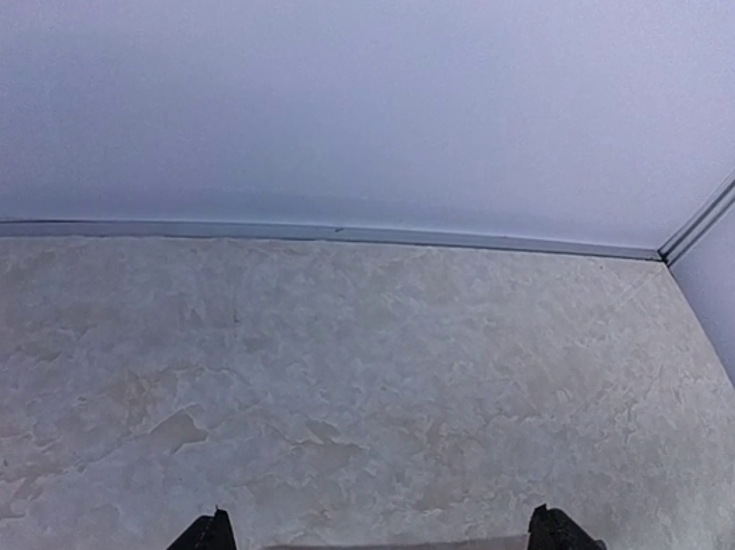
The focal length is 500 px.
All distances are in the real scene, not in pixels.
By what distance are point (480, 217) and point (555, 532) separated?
21.93 inches

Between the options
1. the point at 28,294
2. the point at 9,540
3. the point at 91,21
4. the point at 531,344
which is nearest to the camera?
the point at 9,540

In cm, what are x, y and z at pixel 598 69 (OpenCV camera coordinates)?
(24.4, -22.1, 45.8)

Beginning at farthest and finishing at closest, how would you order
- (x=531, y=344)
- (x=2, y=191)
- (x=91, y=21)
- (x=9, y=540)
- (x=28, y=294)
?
(x=531, y=344)
(x=2, y=191)
(x=28, y=294)
(x=91, y=21)
(x=9, y=540)

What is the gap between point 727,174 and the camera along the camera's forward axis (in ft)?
2.19

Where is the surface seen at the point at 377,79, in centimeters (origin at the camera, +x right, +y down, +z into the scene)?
(0.8, -17.5, 41.8)

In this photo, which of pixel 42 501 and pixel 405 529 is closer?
pixel 42 501

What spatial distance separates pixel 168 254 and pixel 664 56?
0.57 metres

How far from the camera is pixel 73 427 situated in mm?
305

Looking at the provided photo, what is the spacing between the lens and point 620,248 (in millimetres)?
752

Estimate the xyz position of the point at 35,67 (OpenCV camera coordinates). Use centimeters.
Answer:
(-26.6, -16.9, 31.2)

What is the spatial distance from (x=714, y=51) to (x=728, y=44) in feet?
0.09

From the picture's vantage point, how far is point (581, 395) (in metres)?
0.50

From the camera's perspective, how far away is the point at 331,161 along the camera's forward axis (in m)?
0.48

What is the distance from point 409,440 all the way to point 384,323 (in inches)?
4.60

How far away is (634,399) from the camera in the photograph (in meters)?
0.52

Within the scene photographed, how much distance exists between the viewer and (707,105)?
0.53 meters

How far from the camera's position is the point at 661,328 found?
2.086 ft

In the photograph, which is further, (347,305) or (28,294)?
(347,305)

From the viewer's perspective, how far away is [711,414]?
0.56 meters

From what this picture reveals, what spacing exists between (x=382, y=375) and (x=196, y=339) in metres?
0.16

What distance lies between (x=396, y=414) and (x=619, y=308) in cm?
39.6

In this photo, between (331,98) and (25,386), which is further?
(331,98)
